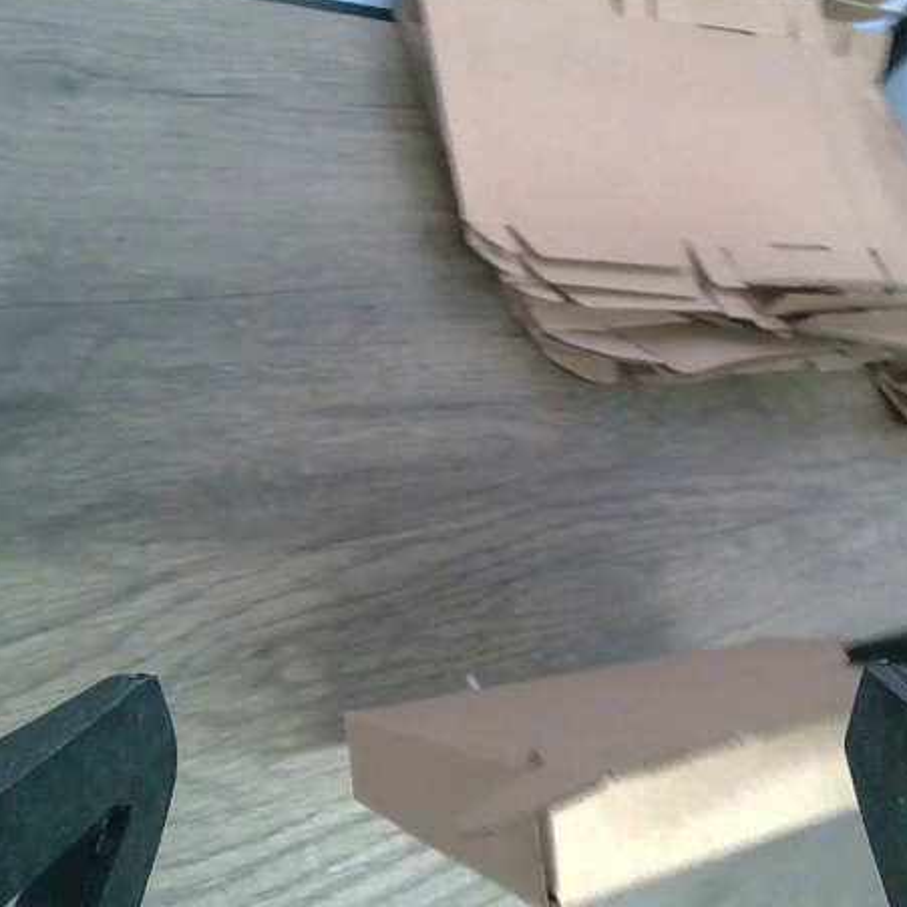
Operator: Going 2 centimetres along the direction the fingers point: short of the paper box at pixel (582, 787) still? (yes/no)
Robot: Yes.
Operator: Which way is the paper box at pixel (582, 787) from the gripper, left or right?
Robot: Right.
